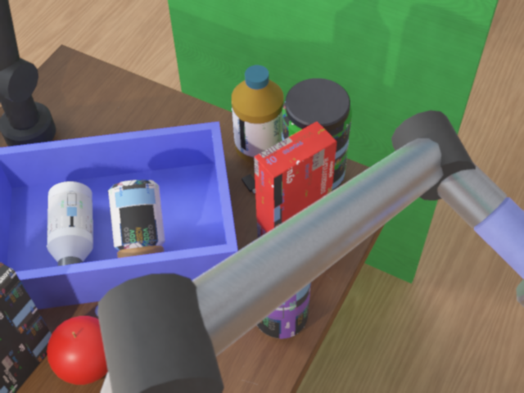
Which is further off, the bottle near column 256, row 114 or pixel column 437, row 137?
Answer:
The bottle near column 256, row 114.
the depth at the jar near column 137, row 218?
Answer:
89.5 cm.
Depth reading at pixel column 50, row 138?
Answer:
106.5 cm.
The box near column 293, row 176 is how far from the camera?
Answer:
84.4 cm.
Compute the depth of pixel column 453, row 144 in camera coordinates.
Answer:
65.4 cm.
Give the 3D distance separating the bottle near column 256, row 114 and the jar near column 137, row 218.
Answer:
20.4 cm.
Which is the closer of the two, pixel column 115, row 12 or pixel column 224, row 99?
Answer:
Pixel column 224, row 99.
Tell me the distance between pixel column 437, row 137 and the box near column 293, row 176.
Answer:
22.4 cm.
